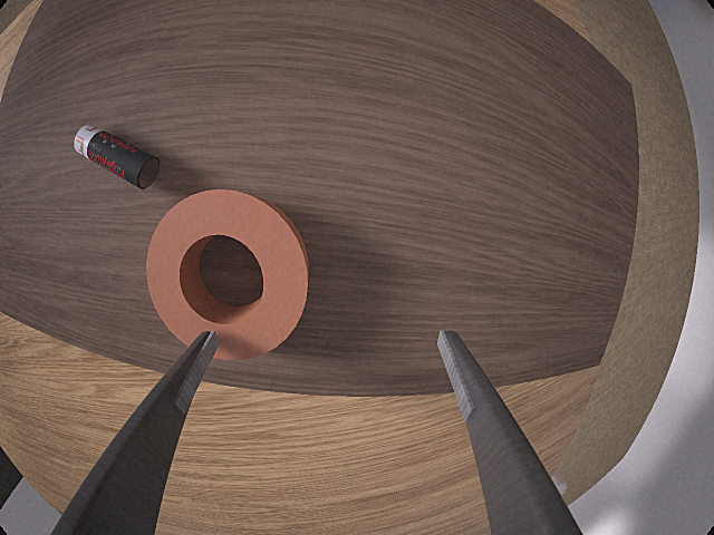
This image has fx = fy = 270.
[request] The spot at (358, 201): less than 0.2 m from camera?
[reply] Yes.
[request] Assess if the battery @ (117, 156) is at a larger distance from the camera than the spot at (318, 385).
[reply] No.
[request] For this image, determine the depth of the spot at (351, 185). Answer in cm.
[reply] 10.5 cm.
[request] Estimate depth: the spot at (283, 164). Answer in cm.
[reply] 9.9 cm.
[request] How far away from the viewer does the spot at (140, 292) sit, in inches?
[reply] 3.9 in.
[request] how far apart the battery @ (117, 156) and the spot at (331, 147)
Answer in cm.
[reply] 8.9 cm.
